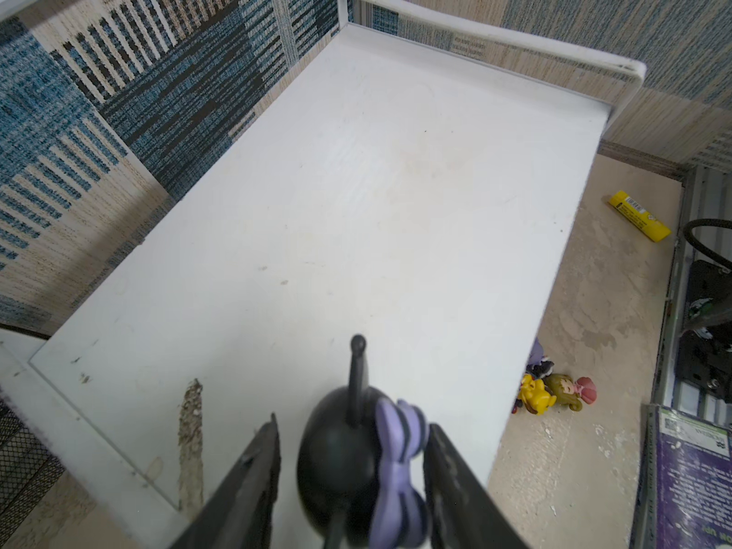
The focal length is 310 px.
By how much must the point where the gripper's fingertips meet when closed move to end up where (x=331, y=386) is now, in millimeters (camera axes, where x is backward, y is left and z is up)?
(-38, 10, 3)

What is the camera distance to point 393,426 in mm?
73

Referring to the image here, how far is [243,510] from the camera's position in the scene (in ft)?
0.22

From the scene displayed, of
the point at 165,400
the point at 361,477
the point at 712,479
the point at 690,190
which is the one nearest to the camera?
the point at 361,477

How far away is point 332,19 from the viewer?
0.63 m

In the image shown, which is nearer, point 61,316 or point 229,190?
point 229,190

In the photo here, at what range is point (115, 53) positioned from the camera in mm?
333

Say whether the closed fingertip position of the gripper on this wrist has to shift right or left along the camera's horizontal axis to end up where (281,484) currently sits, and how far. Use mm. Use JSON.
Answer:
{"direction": "left", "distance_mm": 28}

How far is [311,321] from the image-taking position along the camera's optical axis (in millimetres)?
145

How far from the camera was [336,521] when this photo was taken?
0.230 ft

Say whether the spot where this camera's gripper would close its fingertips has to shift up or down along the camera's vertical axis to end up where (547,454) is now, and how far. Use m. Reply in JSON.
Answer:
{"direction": "down", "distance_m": 0.171}

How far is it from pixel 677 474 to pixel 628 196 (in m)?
0.39

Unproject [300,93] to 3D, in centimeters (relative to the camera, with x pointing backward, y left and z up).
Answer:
(-20.9, 4.6, 11.8)

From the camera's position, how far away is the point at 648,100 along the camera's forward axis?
565 mm

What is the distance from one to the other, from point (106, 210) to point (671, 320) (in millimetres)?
829

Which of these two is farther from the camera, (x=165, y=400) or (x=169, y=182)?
(x=169, y=182)

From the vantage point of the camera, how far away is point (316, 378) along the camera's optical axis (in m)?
0.14

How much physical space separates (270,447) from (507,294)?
0.389 feet

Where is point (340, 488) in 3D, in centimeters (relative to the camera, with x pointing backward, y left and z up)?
(-7.2, 0.6, -4.6)

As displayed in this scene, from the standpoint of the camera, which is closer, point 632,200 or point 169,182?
point 169,182

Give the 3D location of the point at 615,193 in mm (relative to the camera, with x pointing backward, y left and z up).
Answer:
(-585, -459, 141)

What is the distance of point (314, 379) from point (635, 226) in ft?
2.16

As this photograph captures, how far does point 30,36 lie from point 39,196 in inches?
5.93

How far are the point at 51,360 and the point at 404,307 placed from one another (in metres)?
0.17

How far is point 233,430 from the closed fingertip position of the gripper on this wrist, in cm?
6.0

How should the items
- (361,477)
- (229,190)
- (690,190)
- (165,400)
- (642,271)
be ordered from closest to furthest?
(361,477) < (165,400) < (229,190) < (642,271) < (690,190)

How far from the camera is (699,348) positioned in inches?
18.24
